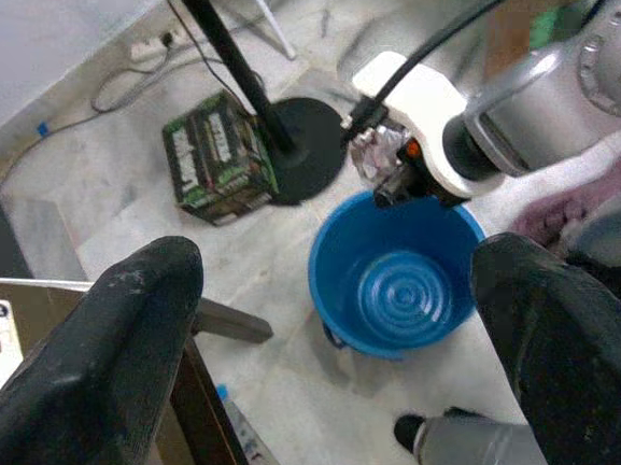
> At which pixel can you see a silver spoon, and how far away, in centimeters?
not visible
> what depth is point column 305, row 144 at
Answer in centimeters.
100.8
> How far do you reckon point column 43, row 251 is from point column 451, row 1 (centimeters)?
118.7
